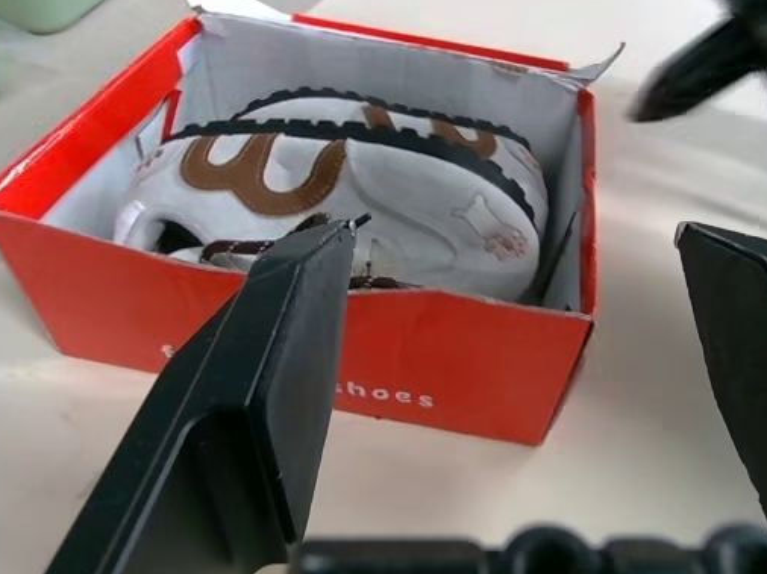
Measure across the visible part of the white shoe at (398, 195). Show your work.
True size: about 15.8 cm
Endpoints: (140, 165), (544, 213)
Apparent size = sqrt((544 - 140)^2 + (213 - 165)^2) = 407 px
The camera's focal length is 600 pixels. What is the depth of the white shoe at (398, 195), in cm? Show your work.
Depth = focal length * true size / apparent size = 600 * 15.8 / 407 = 23.3 cm
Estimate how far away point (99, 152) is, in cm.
24.3
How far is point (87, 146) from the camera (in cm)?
23.6
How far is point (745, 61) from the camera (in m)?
0.244
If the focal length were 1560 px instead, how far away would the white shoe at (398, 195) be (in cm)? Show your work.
Depth = focal length * true size / apparent size = 1560 * 15.8 / 407 = 60.6 cm
